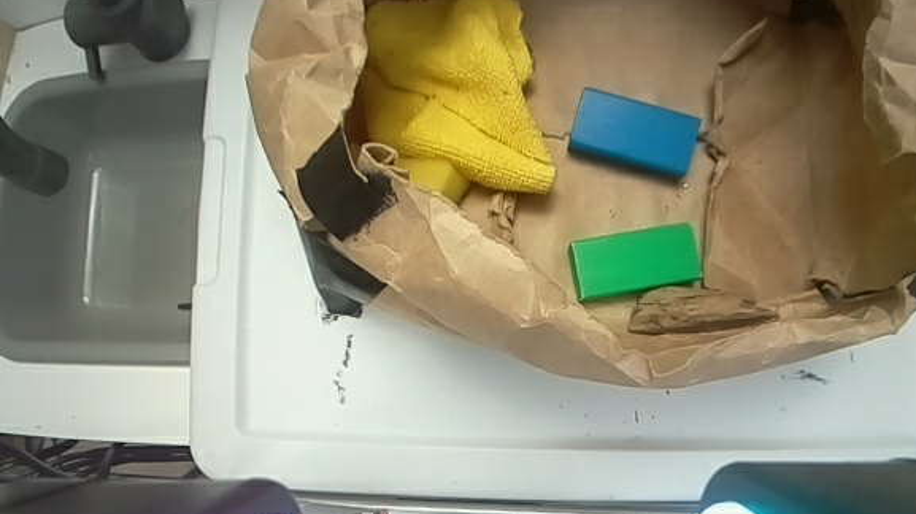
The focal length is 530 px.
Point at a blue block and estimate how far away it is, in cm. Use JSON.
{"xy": [637, 132], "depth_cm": 25.5}
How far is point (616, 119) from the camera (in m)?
0.255
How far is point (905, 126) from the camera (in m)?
0.168
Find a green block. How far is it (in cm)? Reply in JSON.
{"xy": [637, 260], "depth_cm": 25.4}
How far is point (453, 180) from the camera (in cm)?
24.8
